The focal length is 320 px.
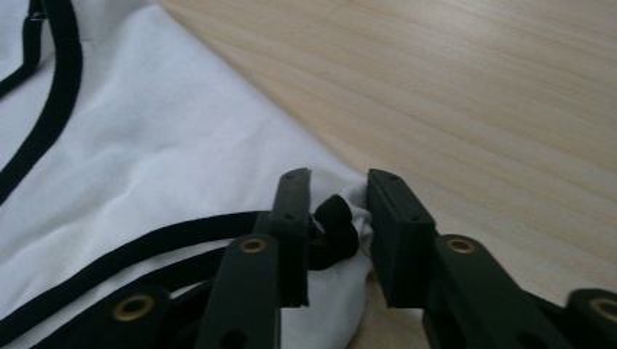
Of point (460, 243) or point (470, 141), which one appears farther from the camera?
point (470, 141)

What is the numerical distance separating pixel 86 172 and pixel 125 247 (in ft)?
0.13

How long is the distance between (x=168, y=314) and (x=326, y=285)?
0.146 ft

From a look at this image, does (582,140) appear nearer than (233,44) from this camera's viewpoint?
Yes

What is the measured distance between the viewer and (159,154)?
0.12 metres

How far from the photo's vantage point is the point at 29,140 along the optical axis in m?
0.13

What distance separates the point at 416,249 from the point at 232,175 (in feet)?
0.20

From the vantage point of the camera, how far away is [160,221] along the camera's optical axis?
0.325ft

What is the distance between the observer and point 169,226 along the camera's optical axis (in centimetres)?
9.8

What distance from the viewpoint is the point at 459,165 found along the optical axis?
0.12 m

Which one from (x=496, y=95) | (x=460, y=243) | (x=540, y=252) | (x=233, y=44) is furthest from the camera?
(x=233, y=44)

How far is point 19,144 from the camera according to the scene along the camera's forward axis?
0.14 m

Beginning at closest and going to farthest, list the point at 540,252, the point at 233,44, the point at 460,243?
the point at 460,243 → the point at 540,252 → the point at 233,44

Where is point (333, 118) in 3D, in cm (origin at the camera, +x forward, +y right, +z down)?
(13.2, 1.1, -2.3)

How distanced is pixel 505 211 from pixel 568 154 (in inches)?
1.30

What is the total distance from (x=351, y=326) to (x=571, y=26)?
15.4 centimetres

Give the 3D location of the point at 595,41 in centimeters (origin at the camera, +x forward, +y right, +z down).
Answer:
(13.0, 11.9, -5.5)

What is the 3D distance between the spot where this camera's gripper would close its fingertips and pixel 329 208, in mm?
23

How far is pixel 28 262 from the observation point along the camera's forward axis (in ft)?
0.33

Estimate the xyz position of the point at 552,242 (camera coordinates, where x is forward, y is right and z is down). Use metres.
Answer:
(0.103, 0.080, 0.022)

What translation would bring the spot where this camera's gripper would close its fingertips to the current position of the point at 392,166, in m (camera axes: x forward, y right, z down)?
(0.008, 0.023, -0.010)

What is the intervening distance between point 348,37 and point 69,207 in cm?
13.2

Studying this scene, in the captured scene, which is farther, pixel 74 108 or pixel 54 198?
pixel 74 108

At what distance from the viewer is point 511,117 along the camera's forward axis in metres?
0.12

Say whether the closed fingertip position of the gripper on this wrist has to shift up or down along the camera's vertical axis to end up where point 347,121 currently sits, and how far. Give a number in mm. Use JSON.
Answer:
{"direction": "up", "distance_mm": 28}

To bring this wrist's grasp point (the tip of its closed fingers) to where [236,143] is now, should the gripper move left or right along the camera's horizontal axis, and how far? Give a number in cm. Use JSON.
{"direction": "left", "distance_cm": 3.4}

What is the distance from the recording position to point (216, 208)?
99 millimetres
